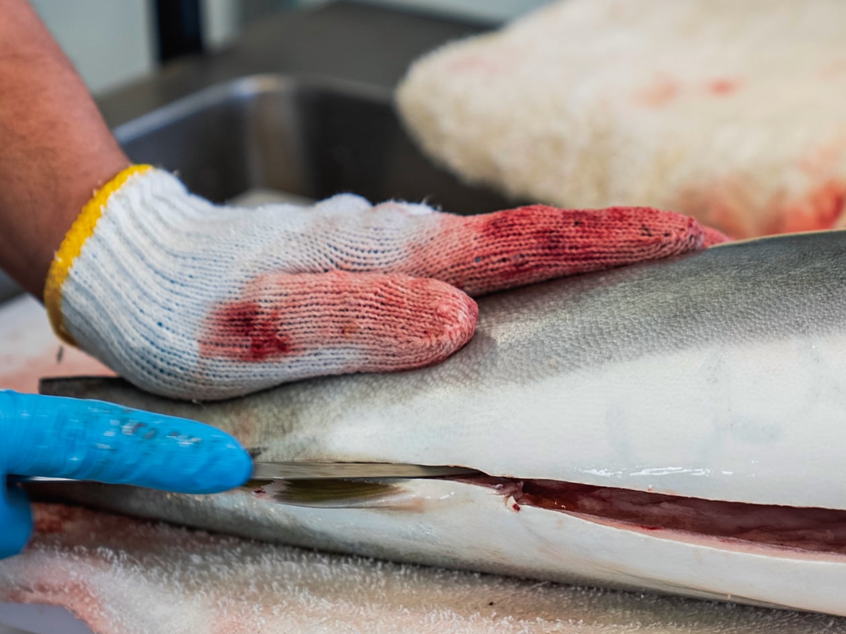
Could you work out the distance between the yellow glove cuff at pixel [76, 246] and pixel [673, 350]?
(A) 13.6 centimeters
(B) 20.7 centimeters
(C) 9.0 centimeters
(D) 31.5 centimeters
(B) 20.7 centimeters

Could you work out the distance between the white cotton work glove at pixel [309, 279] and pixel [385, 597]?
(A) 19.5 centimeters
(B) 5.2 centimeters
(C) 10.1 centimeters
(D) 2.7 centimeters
(C) 10.1 centimeters

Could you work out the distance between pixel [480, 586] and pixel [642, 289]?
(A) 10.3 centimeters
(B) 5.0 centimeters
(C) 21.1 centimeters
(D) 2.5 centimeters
(A) 10.3 centimeters

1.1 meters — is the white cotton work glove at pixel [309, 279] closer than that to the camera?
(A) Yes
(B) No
(A) Yes

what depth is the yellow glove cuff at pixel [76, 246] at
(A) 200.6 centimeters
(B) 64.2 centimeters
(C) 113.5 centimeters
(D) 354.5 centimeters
(B) 64.2 centimeters

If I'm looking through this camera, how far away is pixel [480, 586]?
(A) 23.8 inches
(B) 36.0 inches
(A) 23.8 inches

